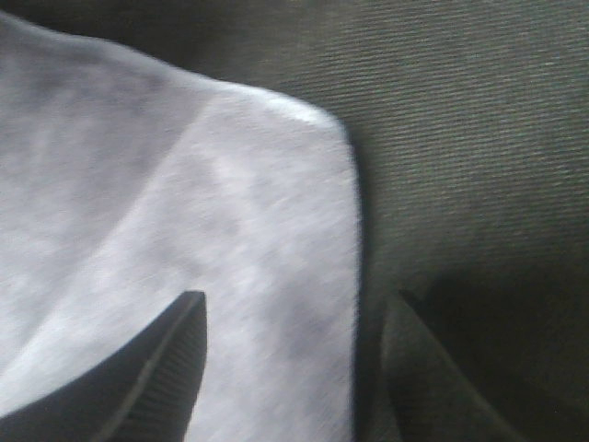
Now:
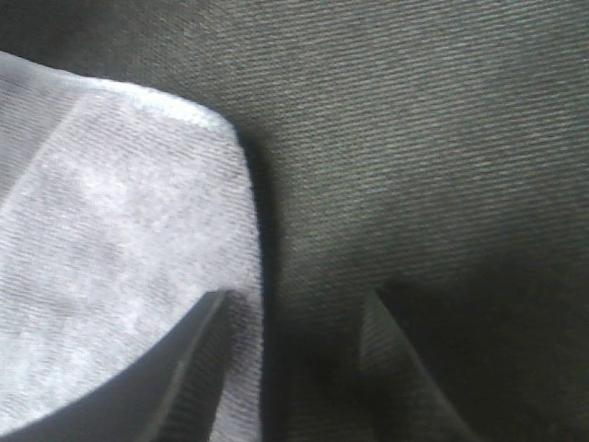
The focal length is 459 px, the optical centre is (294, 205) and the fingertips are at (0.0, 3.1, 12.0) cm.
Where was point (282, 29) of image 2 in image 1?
[384, 45]
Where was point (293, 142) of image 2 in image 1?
[389, 143]
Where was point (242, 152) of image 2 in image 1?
[350, 150]
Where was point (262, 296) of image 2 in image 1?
[358, 274]
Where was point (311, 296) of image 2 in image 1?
[399, 278]
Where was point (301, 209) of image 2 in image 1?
[393, 202]
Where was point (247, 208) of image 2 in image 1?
[350, 198]
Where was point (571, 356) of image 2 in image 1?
out of view
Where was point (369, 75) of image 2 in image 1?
[461, 88]
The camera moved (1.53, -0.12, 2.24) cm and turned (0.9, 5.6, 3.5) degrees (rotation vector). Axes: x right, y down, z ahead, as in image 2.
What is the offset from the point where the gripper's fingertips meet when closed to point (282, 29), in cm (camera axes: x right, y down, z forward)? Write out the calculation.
Same point in image 1: (384, 45)
Lens distortion: small
Corrected for the turn = (384, 45) rotated by (-0.9, -5.6, -3.5) degrees = (328, 51)
Disparity in x = 328 − 282 = 46 px
Pixels from centre = 328 − 294 = 34 px
Depth = (focal length × move right − pixels from centre × move ahead) / disparity = (459 × 1.53 − 34 × 2.24) / 46 = (702.27 − 76.16) / 46 = 626.11 / 46 = 13.6 cm
Right of the camera = (x − centre x) × depth / focal length = (282 − 294) × 13.6 / 459 = -0.4 cm
Down from the camera = (y − centre y) × depth / focal length = (29 − 205) × 13.6 / 459 = -5.2 cm
Offset = (right, down, depth) − fingertips = (-0.4, -5.2, 13.6) − (0.0, 3.1, 12.0) = (-0.4, -8.3, 1.6) cm
If I closed now, would that point be between the fingertips? no
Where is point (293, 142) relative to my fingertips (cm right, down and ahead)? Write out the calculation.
Same point in image 1: (389, 143)
Lens distortion: small
Corrected for the turn = (389, 143) rotated by (-0.9, -5.6, -3.5) degrees = (339, 147)
Disparity in x = 339 − 293 = 46 px
Pixels from centre = 339 − 294 = 45 px
Depth = (focal length × move right − pixels from centre × move ahead) / disparity = (459 × 1.53 − 45 × 2.24) / 46 = (702.27 − 100.8) / 46 = 601.47 / 46 = 13.1 cm
Right of the camera = (x − centre x) × depth / focal length = (293 − 294) × 13.1 / 459 = 0.0 cm
Down from the camera = (y − centre y) × depth / focal length = (142 − 205) × 13.1 / 459 = -1.8 cm
Offset = (right, down, depth) − fingertips = (0.0, -1.8, 13.1) − (0.0, 3.1, 12.0) = (0.0, -4.9, 1.1) cm
If I closed now, would that point be between the fingertips? no
